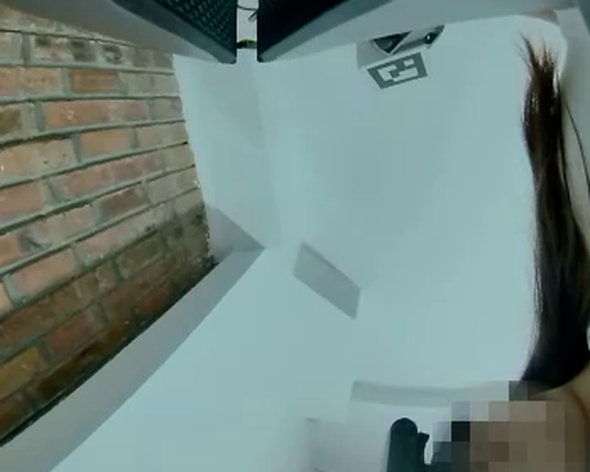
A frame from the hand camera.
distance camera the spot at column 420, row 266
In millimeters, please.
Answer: 709 millimetres.
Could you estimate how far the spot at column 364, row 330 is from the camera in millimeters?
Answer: 836 millimetres.
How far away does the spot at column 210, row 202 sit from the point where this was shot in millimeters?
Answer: 654 millimetres.
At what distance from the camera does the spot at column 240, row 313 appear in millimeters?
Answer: 550 millimetres.
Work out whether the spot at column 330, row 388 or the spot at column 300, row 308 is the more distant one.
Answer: The spot at column 330, row 388.
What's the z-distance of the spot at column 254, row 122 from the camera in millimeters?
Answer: 551 millimetres.
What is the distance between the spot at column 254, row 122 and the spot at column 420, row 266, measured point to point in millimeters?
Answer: 583 millimetres.
